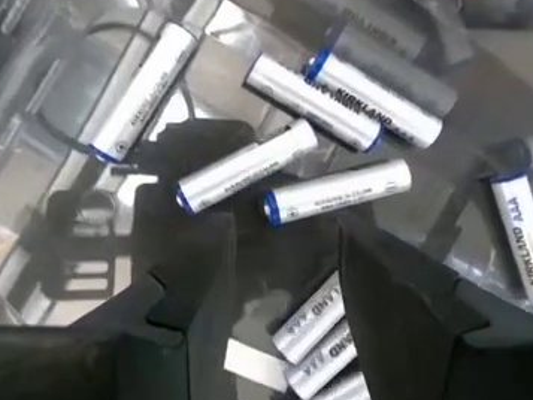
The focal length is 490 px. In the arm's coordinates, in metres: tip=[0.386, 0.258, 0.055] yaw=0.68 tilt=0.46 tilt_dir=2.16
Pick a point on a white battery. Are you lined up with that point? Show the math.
White battery: pixel (260, 158)
Going straight down, the gripper lands at: (271, 232)
Error right in the picture ~ -0.004 m
Error up in the picture ~ 0.021 m
Picture right, in the arm's axes = (cos(yaw), sin(yaw)) = (cos(0.68), sin(0.68)) = (0.778, 0.629)
Picture up, in the arm's axes = (-sin(yaw), cos(yaw)) = (-0.629, 0.778)
Move = error right * picture right + error up * picture up = -0.004 * (0.778, 0.629) + 0.021 * (-0.629, 0.778) = (-0.016, 0.014) m
Goal = tip + move = (0.386, 0.258) + (-0.016, 0.014) = (0.370, 0.272) m
Length of the move = sqrt((-0.016)**2 + 0.014**2) = 0.021 m
Lined up (within 0.02 m)? 0.021 >= 0.02, so no
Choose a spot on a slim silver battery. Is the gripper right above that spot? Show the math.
Slim silver battery: pixel (273, 81)
Going straight down, the gripper lands at: (271, 232)
Error right in the picture ~ 0.000 m
Error up in the picture ~ 0.044 m
Picture right, in the arm's axes = (cos(yaw), sin(yaw)) = (cos(0.68), sin(0.68)) = (0.778, 0.629)
Picture up, in the arm's axes = (-sin(yaw), cos(yaw)) = (-0.629, 0.778)
Move = error right * picture right + error up * picture up = 0.000 * (0.778, 0.629) + 0.044 * (-0.629, 0.778) = (-0.028, 0.034) m
Goal = tip + move = (0.386, 0.258) + (-0.028, 0.034) = (0.358, 0.292) m
Length of the move = sqrt((-0.028)**2 + 0.034**2) = 0.044 m
Lined up (within 0.02 m)? 0.044 >= 0.02, so no
